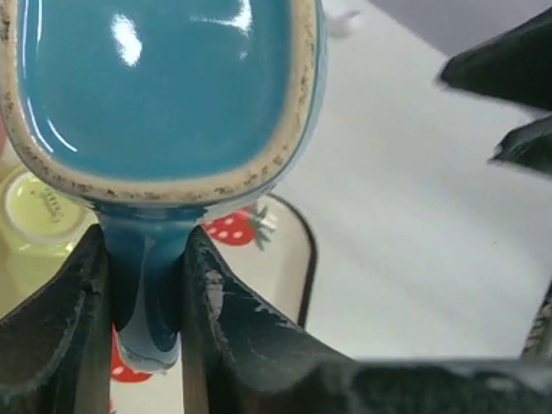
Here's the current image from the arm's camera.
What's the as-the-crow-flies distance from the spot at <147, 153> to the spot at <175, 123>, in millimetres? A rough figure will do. 6 mm
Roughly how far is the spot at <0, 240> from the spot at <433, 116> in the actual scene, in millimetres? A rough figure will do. 476 mm
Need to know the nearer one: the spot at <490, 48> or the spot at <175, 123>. The spot at <175, 123>
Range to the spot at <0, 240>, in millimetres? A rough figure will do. 299 mm
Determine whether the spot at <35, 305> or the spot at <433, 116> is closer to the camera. The spot at <35, 305>
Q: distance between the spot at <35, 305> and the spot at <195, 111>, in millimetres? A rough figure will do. 39 mm
